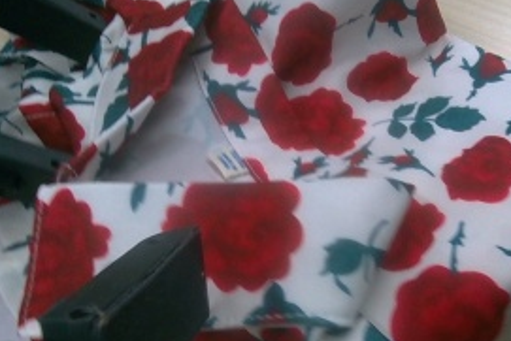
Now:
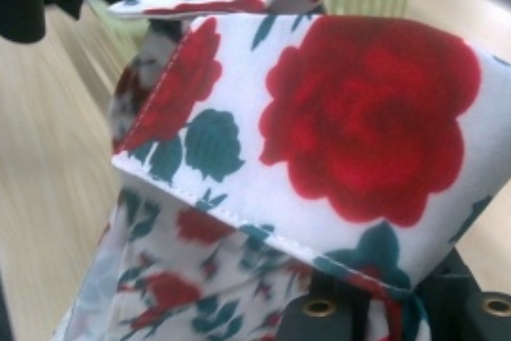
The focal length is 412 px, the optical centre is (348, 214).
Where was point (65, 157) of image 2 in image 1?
out of view
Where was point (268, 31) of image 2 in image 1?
moved
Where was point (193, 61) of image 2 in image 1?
moved
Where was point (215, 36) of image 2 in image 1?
moved
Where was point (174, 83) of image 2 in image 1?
moved
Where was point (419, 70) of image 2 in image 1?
moved
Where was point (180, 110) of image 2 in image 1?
moved
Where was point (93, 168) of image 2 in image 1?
out of view
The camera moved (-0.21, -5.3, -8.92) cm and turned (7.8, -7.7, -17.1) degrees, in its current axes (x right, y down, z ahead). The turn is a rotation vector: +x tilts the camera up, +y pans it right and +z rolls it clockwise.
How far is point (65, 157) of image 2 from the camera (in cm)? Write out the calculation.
Match in image 1: out of view, so can't triangulate
Depth ~ 31.5 cm
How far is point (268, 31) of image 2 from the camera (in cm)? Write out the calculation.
Match in image 1: it moved, so can't triangulate
Depth ~ 9.2 cm
